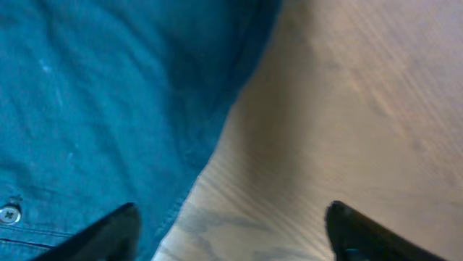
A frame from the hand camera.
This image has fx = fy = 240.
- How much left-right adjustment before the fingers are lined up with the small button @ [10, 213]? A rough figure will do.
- 7 inches left.
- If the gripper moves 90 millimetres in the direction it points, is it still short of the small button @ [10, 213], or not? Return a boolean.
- False
